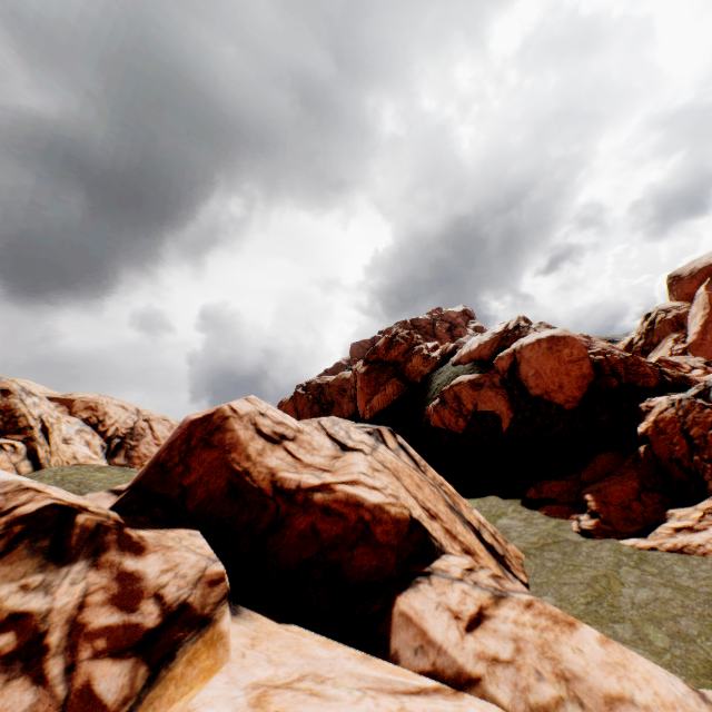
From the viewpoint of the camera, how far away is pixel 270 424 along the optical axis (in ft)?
33.4

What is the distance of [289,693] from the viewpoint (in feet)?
11.8

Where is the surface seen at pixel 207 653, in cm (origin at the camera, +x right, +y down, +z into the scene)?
(-194, 389, 466)

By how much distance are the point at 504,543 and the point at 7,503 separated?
1551 centimetres

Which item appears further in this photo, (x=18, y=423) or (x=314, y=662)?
(x=18, y=423)

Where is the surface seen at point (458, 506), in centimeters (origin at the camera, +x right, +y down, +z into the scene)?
(385, 564, 1333)

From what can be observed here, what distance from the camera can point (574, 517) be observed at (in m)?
16.4

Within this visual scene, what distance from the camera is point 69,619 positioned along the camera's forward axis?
4930 mm

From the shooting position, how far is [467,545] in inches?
442

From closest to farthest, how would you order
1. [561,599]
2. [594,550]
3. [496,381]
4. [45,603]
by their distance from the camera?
[45,603], [561,599], [594,550], [496,381]

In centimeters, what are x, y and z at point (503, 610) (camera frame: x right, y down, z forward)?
(288, 496, 695)

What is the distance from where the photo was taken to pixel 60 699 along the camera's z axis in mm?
4188

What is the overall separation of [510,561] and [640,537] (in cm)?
566

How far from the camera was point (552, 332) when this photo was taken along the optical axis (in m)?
25.3

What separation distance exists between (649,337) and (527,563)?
57.3 metres

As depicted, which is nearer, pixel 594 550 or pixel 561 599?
pixel 561 599

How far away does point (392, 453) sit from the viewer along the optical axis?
13047mm

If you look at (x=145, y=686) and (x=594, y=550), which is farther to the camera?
(x=594, y=550)

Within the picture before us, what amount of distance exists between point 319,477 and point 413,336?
38.4 metres

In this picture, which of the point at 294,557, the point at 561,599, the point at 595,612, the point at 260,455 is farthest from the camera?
the point at 561,599

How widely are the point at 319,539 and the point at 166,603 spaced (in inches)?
127

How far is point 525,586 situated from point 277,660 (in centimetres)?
1122

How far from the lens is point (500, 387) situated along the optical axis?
90.0ft
